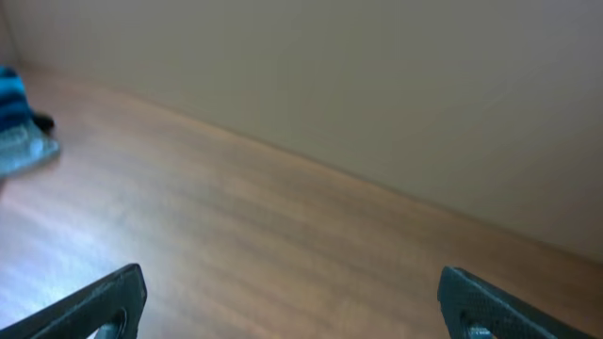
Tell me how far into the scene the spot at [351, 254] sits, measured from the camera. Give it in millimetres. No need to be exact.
481 mm

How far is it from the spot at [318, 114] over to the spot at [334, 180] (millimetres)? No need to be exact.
138 mm

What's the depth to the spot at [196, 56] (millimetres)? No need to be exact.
635 mm

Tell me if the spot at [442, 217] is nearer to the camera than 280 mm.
no

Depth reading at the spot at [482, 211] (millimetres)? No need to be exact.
588 mm

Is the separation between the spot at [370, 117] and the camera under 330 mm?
no

